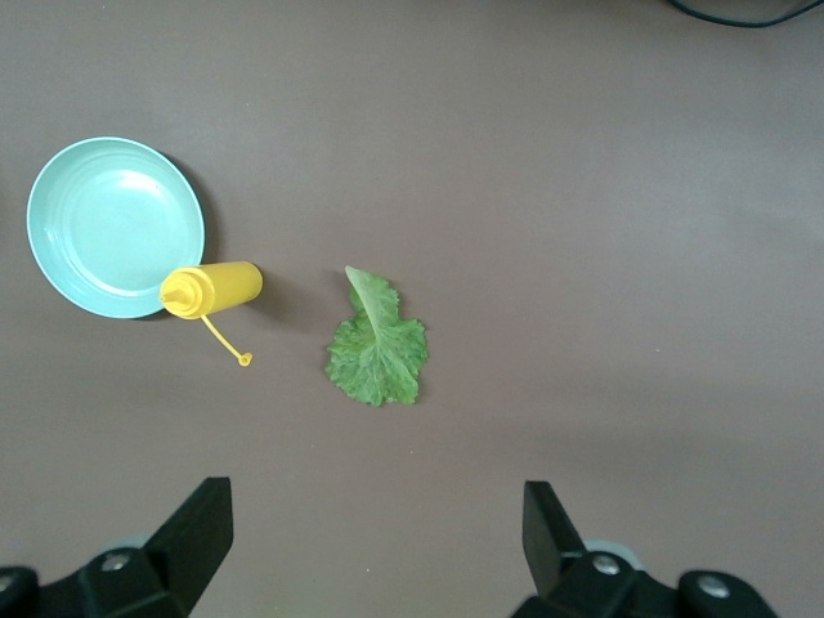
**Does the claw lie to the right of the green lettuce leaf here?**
yes

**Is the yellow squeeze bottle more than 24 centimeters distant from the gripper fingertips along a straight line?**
yes

